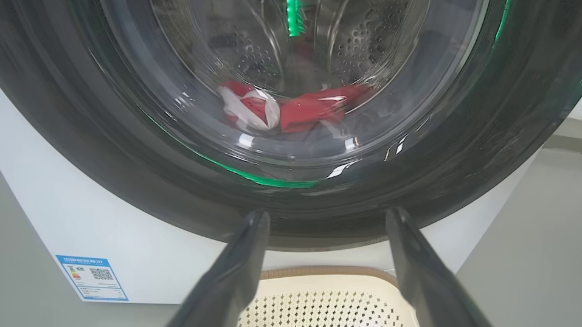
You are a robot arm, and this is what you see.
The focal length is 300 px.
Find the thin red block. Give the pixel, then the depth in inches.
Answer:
This image doesn't seem to have a thin red block in it.
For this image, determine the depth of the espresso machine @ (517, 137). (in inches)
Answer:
I can't spot any espresso machine.
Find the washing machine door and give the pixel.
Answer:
(546, 78)
